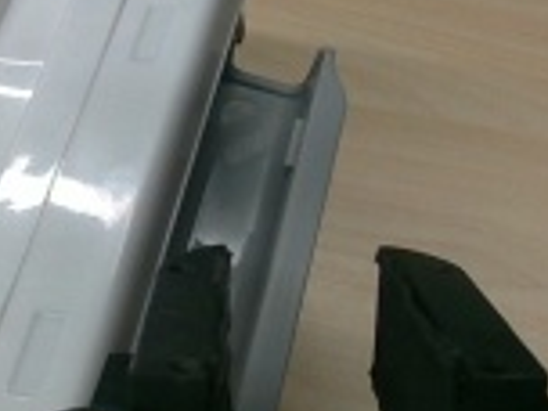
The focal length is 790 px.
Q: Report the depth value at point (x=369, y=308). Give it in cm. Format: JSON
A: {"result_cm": 24}
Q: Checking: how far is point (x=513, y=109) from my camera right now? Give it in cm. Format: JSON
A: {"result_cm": 27}
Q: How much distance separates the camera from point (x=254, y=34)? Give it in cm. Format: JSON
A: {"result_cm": 29}
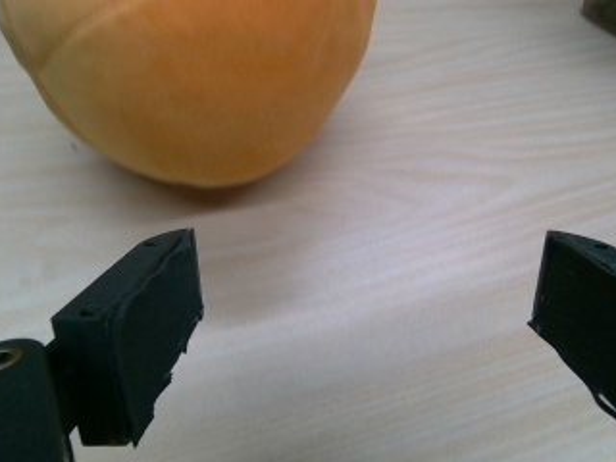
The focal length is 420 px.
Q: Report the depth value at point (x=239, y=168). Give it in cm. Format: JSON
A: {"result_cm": 16}
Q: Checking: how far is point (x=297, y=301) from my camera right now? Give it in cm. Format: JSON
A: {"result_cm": 17}
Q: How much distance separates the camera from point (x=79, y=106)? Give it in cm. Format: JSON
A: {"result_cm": 13}
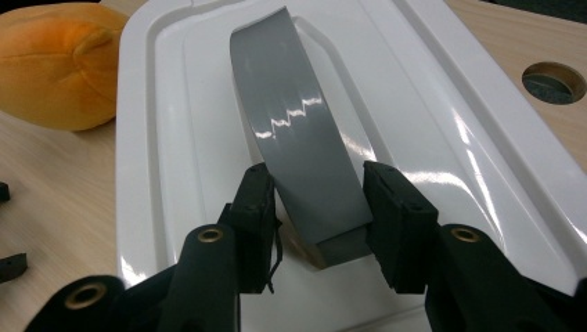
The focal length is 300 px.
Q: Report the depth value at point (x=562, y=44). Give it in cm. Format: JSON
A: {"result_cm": 29}
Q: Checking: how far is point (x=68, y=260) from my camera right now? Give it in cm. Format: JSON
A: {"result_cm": 26}
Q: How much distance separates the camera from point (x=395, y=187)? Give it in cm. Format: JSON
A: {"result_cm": 8}
